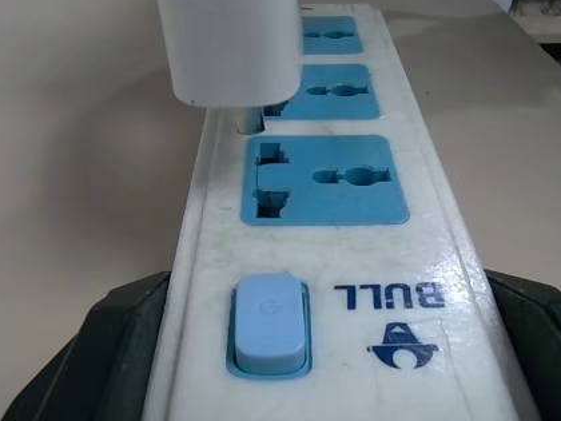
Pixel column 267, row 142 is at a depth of 12.7 centimetres.
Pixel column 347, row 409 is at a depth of 7.1 centimetres.
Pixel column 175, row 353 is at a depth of 8.0 centimetres.
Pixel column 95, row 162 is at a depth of 17.3 centimetres.
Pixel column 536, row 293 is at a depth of 8.1 centimetres.
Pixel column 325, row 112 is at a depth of 13.7 centimetres.
